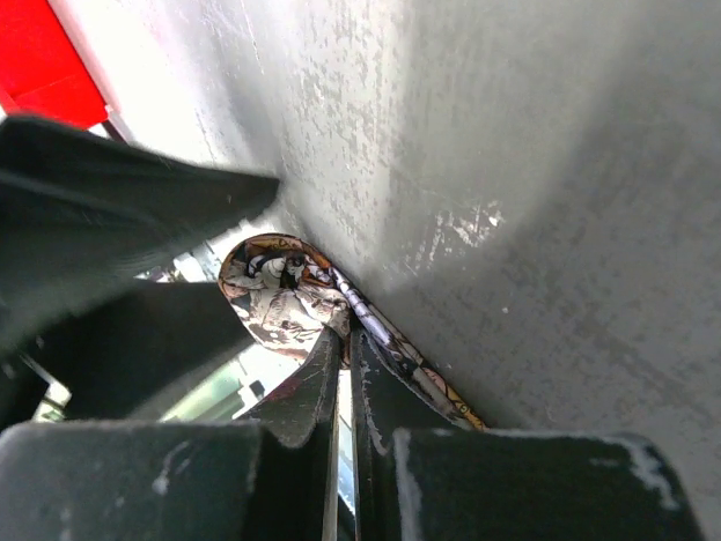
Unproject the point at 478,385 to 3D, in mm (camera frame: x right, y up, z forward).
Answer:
(28, -27, 106)

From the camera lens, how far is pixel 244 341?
17.0 centimetres

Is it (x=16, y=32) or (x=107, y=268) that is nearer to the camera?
(x=107, y=268)

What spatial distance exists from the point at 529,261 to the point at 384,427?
34 millimetres

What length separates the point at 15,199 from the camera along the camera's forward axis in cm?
11.6

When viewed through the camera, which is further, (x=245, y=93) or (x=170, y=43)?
(x=170, y=43)

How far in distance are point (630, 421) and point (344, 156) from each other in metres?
0.07

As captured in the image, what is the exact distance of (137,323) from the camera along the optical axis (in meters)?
0.17

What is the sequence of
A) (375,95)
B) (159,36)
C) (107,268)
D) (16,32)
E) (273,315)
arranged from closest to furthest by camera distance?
(375,95) < (107,268) < (273,315) < (159,36) < (16,32)

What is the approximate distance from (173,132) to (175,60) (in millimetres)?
85

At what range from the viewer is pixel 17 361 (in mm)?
145

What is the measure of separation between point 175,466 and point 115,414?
143 millimetres

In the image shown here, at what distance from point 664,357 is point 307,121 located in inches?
3.22

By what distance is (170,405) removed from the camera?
6.46 inches

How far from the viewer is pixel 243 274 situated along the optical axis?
14.5 centimetres

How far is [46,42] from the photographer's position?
38.7 centimetres

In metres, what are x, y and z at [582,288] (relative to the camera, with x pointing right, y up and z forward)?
(0.030, -0.002, 0.062)

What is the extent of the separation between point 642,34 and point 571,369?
0.167ft

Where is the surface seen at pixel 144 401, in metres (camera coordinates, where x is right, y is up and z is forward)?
(-0.075, -0.046, 0.155)

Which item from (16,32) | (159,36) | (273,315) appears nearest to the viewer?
(273,315)

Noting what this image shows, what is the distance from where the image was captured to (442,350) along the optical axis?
0.11m

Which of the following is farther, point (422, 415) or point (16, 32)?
point (16, 32)

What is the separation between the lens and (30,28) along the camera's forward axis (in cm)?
37.3
